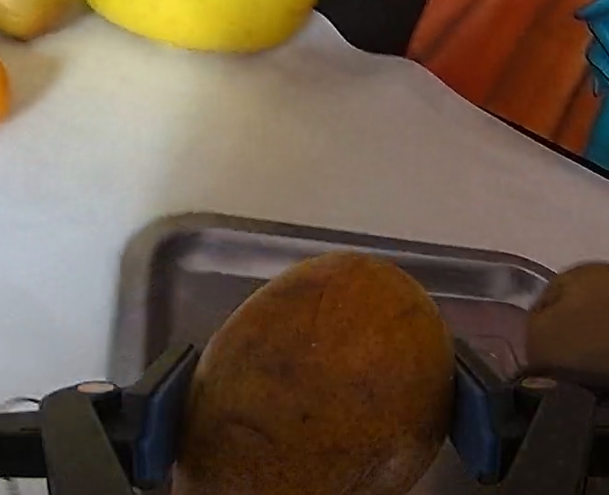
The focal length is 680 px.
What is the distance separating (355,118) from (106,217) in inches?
7.85

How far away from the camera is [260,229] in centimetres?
27.4

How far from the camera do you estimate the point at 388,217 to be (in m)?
0.34

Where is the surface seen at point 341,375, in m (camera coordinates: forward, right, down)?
(0.113, 0.006, 0.022)

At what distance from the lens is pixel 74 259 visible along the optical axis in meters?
0.24

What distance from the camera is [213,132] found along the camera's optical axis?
347mm

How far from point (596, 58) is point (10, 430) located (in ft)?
2.46

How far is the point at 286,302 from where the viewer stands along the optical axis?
12.5 centimetres

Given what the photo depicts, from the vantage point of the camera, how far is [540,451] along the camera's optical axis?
82 millimetres

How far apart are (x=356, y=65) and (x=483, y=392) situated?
0.41 metres

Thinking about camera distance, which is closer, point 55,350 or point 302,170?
point 55,350

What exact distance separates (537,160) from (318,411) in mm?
409

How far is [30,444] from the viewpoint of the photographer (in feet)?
0.31

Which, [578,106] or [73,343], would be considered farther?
[578,106]

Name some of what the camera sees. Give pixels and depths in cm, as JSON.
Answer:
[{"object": "brown kiwi", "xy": [318, 395], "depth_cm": 11.2}]

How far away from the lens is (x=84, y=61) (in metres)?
0.36

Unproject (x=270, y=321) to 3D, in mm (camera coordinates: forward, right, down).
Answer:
(122, -6, 13)

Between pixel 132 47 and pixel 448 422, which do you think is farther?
pixel 132 47
